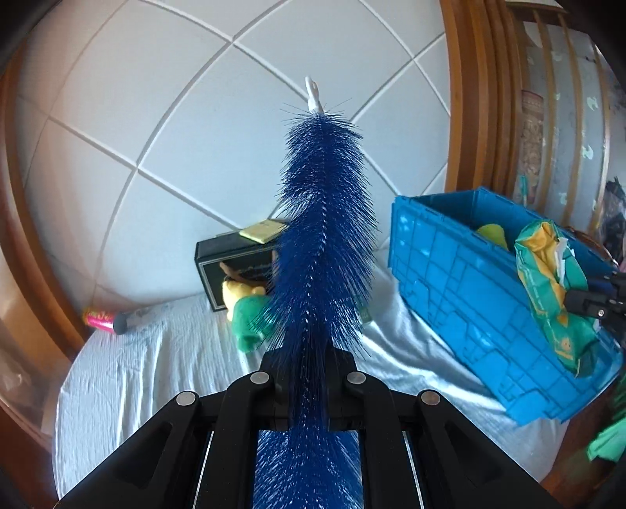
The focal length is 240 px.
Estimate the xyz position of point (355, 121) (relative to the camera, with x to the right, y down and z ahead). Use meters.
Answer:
(0.143, -0.447, 0.633)

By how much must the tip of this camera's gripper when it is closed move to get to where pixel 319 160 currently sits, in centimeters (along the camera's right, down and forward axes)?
(0.7, -10.0, 0.7)

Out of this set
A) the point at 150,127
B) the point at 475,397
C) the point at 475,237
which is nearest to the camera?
the point at 475,237

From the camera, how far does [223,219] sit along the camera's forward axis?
0.66 meters

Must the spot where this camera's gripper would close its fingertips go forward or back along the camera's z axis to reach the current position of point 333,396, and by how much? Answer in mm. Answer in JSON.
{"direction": "back", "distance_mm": 59}

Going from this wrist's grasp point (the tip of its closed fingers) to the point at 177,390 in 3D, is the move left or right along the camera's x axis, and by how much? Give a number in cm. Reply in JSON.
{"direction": "left", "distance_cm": 30.2}

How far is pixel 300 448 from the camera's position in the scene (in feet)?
0.28

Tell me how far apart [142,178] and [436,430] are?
733 millimetres

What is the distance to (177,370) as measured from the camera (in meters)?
0.49

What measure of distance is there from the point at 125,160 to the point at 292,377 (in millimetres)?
705

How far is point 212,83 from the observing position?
1.479ft

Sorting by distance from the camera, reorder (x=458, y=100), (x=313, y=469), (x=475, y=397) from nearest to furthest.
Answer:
1. (x=313, y=469)
2. (x=475, y=397)
3. (x=458, y=100)

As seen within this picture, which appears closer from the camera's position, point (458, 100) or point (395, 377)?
point (395, 377)

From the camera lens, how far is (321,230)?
0.11 metres

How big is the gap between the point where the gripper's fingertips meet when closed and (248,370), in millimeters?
443

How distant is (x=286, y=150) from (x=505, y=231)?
70.7cm

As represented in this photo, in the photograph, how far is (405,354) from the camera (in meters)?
0.50

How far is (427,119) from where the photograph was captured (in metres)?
0.69

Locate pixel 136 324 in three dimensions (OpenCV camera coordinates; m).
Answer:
(-0.552, 0.183, 0.616)

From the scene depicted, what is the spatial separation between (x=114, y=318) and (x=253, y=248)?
0.50 metres

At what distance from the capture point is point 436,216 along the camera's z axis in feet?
1.36

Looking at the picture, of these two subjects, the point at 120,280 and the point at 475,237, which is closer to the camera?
the point at 475,237

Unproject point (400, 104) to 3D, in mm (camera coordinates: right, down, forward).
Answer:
(307, -548, 636)

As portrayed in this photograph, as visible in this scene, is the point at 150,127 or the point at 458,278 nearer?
the point at 458,278

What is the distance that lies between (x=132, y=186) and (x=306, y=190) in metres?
0.65

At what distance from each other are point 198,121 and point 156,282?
0.51m

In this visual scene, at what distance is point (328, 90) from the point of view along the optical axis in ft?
1.83
